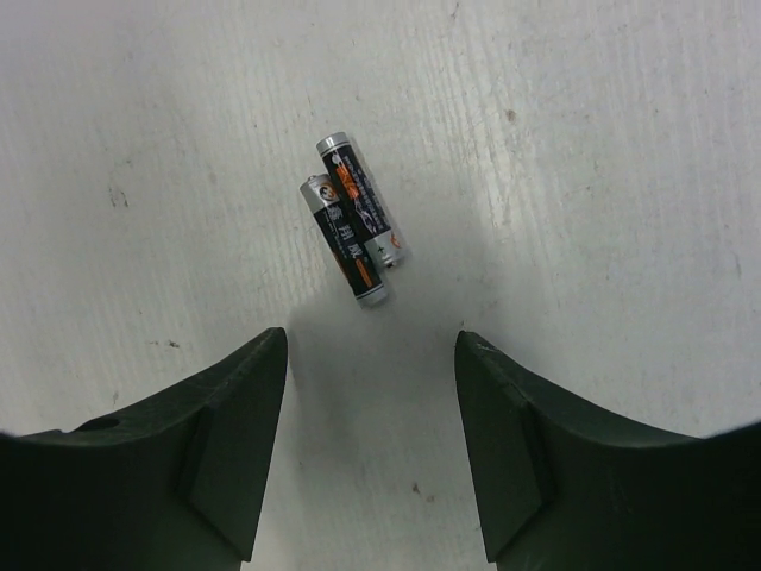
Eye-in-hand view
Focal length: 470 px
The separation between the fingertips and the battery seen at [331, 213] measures 42mm.
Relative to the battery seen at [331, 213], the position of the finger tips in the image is lower.
